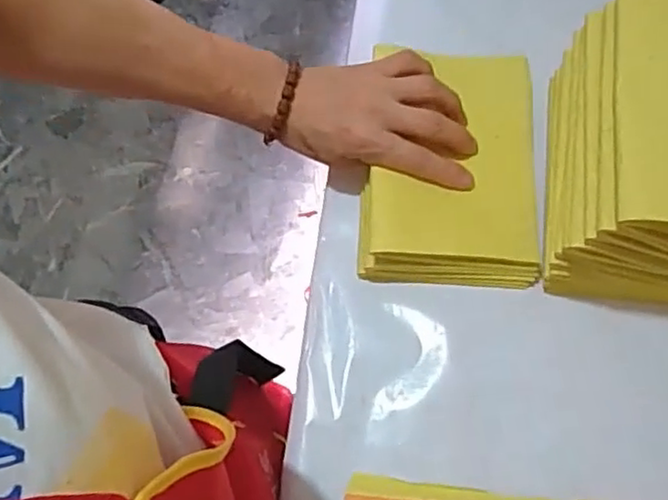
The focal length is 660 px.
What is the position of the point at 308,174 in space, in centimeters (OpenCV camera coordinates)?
(-5.4, -16.6, 147.0)

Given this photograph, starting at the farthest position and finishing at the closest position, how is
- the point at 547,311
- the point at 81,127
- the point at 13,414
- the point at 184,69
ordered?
1. the point at 81,127
2. the point at 547,311
3. the point at 184,69
4. the point at 13,414

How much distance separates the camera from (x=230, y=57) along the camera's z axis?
0.422 m

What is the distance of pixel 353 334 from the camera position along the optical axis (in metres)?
0.453

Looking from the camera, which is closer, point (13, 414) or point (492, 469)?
point (13, 414)

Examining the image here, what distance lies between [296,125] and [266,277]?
0.983m

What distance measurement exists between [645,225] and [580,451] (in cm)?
15.6

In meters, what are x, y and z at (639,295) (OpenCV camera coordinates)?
(0.204, 0.030, 0.438)

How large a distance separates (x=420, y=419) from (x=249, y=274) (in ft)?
3.300

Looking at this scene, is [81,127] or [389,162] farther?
[81,127]

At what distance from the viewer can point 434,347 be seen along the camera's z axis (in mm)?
442

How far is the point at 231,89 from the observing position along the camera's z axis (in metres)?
0.418

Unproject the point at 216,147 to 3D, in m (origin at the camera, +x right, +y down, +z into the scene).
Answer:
(-0.264, -0.232, 1.510)

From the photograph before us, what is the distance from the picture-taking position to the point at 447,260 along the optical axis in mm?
430

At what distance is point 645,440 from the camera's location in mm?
416

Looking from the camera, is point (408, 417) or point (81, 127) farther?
point (81, 127)

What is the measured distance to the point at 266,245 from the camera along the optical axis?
1416 mm

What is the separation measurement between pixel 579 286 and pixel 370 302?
14.1 centimetres

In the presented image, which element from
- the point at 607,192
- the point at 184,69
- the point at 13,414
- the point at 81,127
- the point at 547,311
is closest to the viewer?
the point at 13,414

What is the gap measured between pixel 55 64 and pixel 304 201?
3.556 ft

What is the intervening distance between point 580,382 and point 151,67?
1.093 feet

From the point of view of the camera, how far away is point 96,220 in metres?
1.468

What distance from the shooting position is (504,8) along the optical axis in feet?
1.789
